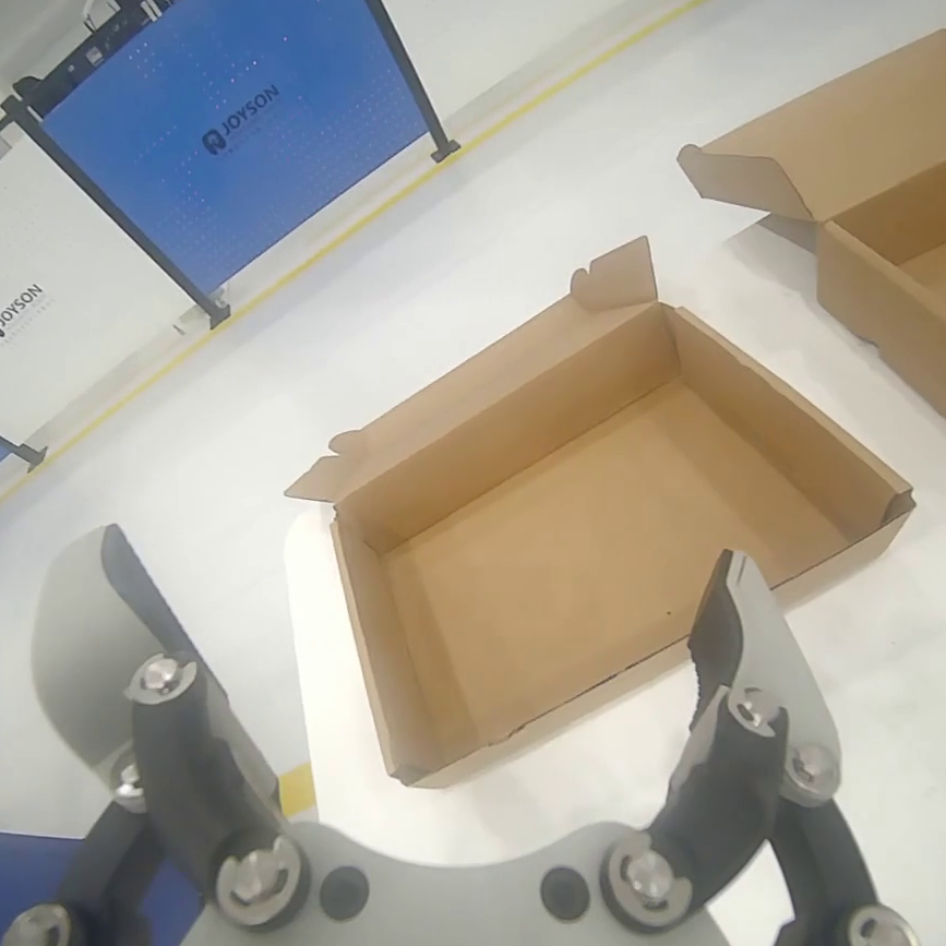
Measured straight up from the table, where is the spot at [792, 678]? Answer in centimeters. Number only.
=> 23.9
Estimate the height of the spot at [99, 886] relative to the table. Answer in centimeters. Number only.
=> 28.7
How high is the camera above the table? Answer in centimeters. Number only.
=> 34.5
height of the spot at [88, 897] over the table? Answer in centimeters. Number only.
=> 28.8
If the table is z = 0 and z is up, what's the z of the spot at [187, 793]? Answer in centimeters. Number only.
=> 28.9
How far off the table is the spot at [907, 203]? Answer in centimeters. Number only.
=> 4.9
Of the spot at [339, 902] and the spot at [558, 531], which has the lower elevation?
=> spot at [558, 531]
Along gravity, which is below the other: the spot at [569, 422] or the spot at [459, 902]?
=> spot at [569, 422]
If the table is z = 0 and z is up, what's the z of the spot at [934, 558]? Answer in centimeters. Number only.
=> 0.0
